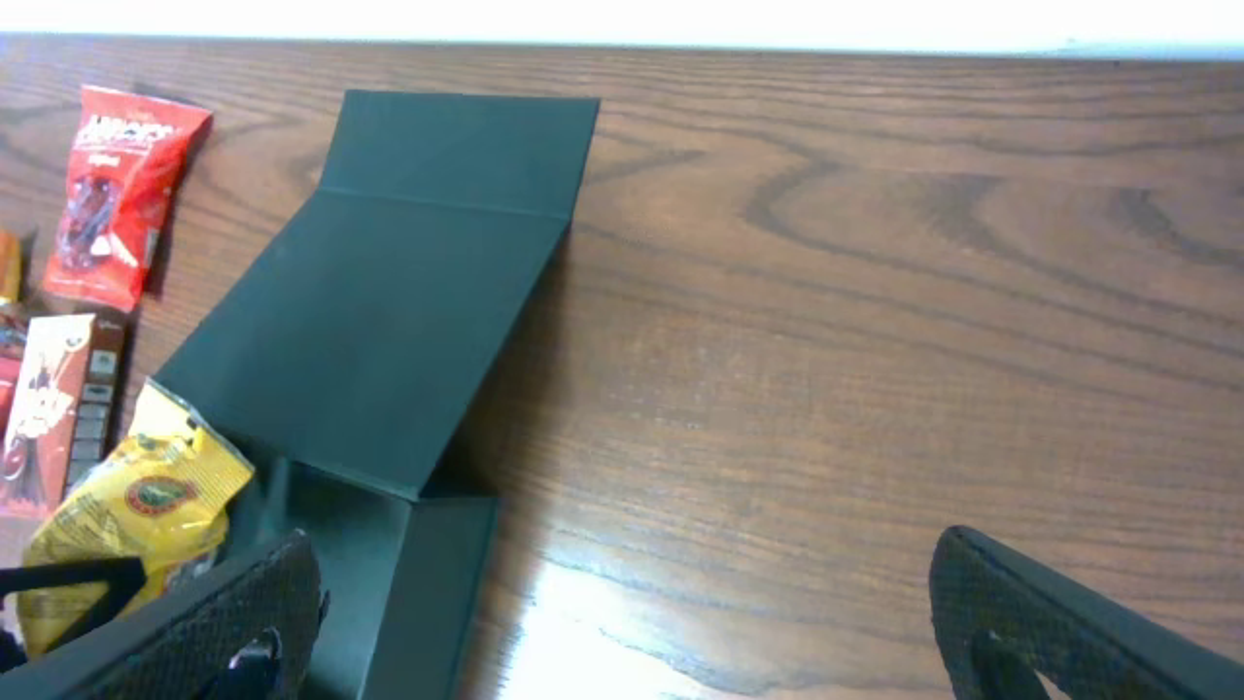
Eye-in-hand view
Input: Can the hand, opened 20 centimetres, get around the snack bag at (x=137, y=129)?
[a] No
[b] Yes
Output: b
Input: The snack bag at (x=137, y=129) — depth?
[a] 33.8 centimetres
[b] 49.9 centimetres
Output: b
